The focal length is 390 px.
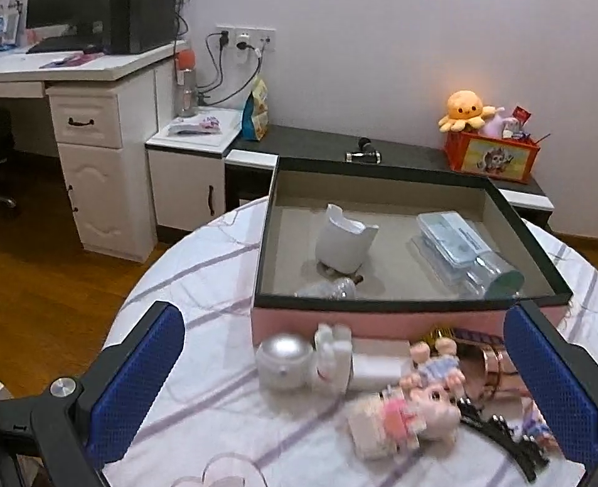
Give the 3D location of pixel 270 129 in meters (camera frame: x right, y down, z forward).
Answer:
(-0.120, -0.450, 1.497)

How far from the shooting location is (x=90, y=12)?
119.7 centimetres

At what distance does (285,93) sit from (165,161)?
1.797 ft

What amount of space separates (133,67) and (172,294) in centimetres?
101.4

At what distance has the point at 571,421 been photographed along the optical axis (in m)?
0.06

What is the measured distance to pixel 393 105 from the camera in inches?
55.99

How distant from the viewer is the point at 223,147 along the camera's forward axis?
1.25 meters

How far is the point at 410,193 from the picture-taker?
480mm

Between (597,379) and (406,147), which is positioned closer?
(597,379)

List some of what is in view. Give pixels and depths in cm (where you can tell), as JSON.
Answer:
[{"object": "white plug adapter", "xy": [346, 242], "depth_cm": 36.0}, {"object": "silver ball", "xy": [285, 361], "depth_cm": 25.8}, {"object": "doll", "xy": [427, 407], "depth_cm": 23.7}, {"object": "small glass bottle", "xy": [327, 288]}, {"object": "clear plastic case", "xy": [453, 240]}]

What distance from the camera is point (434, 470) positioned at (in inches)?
8.77

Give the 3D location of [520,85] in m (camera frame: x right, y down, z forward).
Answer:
(0.886, -0.620, 1.273)

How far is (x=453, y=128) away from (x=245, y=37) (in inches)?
34.15

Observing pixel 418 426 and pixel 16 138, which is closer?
pixel 418 426

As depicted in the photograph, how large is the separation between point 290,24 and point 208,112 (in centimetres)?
47.3

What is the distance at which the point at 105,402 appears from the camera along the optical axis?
0.231 feet

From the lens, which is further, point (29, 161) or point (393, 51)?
point (29, 161)

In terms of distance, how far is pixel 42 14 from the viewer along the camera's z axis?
120.8cm
